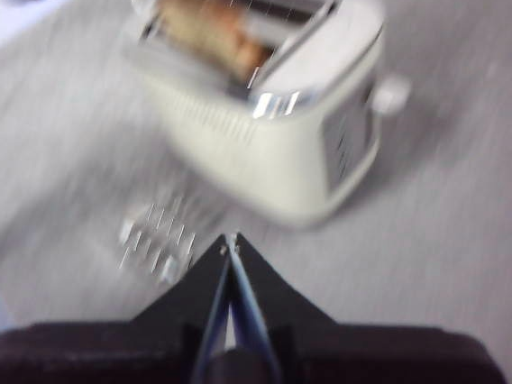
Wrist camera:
### In which direction and by how much should the end effector translate sideways to align with the toaster at (296, 132)?
(1) left 0.050 m
(2) right 0.050 m
2

### How much further along its pointing direction must the tool tip go to reach the level of the toaster at (296, 132)?
(1) 0.095 m
(2) 0.198 m
2

### The rack at (156, 240), left or right of the fingertips, and how much?
(1) left 0.086 m
(2) right 0.086 m
1

### Is the rack at (156, 240) still farther away than 0.2 m along the line the tool tip is pointing?
(1) No
(2) Yes
2

